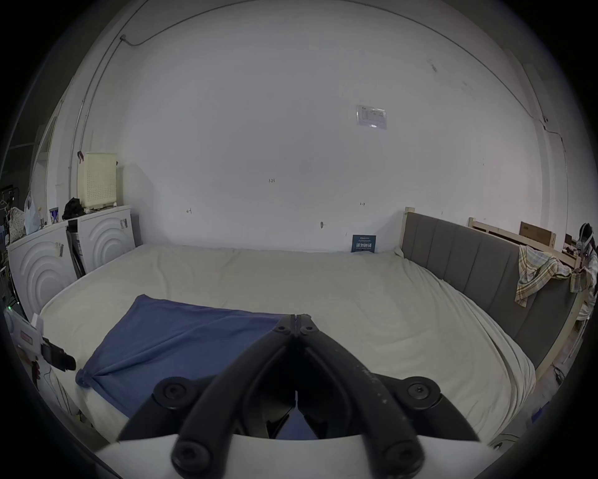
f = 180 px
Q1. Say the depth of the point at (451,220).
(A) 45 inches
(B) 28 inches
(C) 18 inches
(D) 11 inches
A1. A

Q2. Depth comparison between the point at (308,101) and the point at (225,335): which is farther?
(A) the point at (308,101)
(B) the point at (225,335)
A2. A

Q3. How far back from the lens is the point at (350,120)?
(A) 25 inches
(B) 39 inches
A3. B

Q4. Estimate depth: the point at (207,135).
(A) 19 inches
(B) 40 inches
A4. B

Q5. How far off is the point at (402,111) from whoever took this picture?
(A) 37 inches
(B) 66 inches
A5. A

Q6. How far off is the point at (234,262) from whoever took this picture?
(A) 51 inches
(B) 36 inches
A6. B

